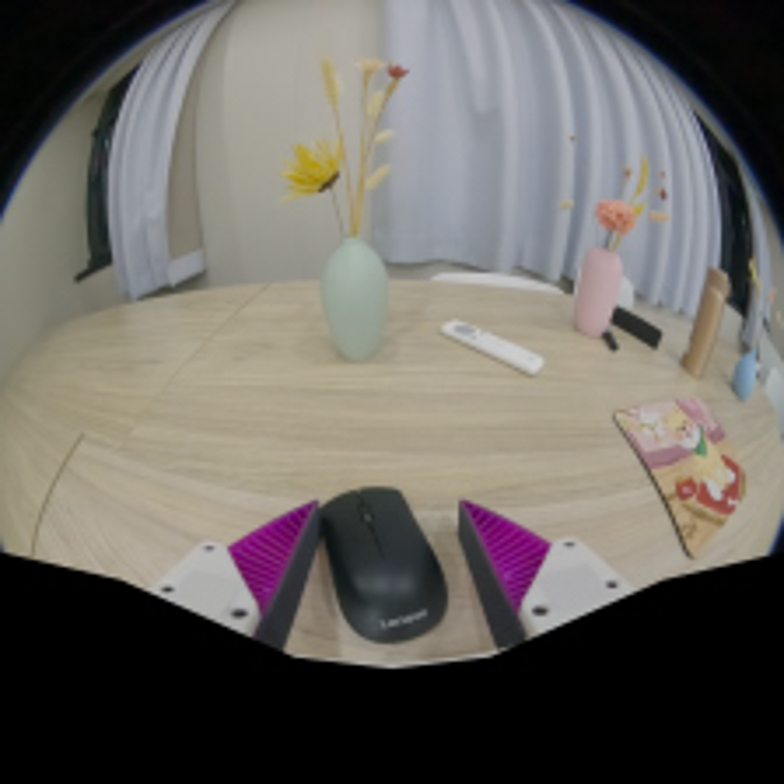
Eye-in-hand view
Does the light green vase at (355, 285) have a width larger than 10 cm?
[A] No
[B] Yes
A
Give me the range from the camera to the pink vase at (603, 271).
[A] 89.4 cm
[B] 56.0 cm
[C] 35.1 cm
[D] 142.6 cm
C
Is the light green vase at (355, 285) or is the dark mouse the farther one from the camera?
[A] the light green vase
[B] the dark mouse
A
